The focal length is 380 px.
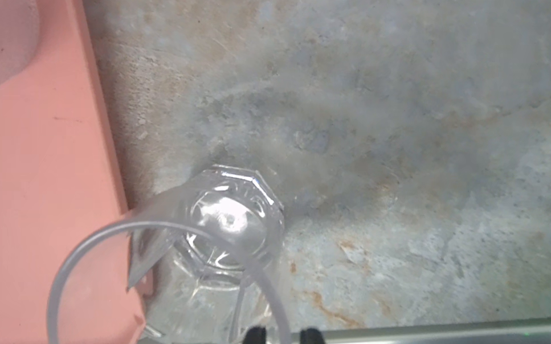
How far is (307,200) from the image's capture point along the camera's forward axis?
16.2 centimetres

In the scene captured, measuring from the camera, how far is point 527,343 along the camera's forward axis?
167 millimetres

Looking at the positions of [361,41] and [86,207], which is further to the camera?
[86,207]

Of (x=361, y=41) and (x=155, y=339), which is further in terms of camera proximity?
(x=155, y=339)

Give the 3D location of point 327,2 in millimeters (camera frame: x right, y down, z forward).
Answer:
(19, -60, 139)

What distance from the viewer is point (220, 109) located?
156 millimetres

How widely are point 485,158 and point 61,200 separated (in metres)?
0.177

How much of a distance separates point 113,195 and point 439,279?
0.455 ft

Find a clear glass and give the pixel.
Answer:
[221, 227]

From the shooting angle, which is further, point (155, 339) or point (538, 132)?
point (155, 339)

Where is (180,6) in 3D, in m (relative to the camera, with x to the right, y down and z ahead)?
(-0.037, -0.061, 0.146)

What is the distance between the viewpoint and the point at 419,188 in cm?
15.5

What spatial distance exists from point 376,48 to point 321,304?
0.346ft

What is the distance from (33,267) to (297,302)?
0.121 metres

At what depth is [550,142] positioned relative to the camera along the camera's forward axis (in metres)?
0.144

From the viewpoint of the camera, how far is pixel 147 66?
0.154 metres

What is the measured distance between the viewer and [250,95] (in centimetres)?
15.3

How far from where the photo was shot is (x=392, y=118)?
0.149 m
